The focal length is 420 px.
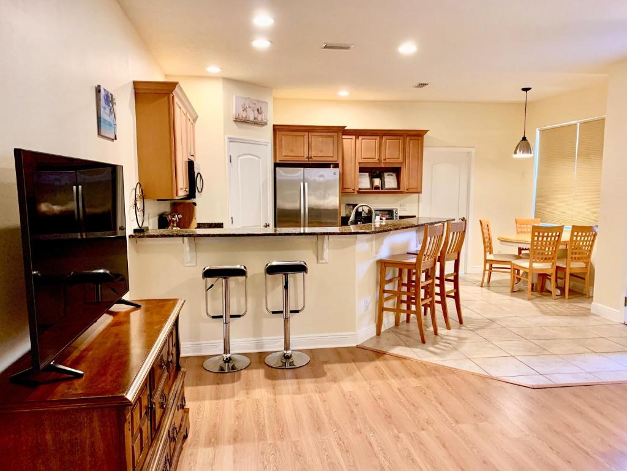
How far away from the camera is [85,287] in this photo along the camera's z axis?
1.62 metres

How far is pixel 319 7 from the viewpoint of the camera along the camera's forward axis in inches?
120

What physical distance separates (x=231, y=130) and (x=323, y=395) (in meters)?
3.50

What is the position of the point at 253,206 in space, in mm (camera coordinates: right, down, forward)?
(-798, -389, 5609)

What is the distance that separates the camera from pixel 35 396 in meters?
1.25

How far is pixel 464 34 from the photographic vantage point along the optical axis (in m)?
3.62

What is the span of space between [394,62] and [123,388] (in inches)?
165

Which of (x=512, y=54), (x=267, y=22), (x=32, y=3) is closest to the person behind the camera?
(x=32, y=3)

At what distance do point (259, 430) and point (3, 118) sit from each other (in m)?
1.98

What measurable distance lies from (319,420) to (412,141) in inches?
193

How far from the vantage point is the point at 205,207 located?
514 cm

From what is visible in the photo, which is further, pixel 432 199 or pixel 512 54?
pixel 432 199

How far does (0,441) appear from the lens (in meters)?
1.23

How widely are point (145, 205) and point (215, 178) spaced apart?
5.10ft

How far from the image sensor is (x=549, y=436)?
237 centimetres

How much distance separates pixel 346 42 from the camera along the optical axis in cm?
380

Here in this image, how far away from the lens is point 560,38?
371cm

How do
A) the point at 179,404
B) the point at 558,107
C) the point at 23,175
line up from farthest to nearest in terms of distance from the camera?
1. the point at 558,107
2. the point at 179,404
3. the point at 23,175

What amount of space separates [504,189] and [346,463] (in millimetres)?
5980

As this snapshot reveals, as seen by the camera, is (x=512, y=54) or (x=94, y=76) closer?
(x=94, y=76)

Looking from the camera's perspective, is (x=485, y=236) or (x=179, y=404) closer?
(x=179, y=404)

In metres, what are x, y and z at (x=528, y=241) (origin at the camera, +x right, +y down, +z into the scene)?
(2.83, 0.08, 5.53)

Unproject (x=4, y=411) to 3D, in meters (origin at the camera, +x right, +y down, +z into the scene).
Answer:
(-0.89, 0.51, 1.21)
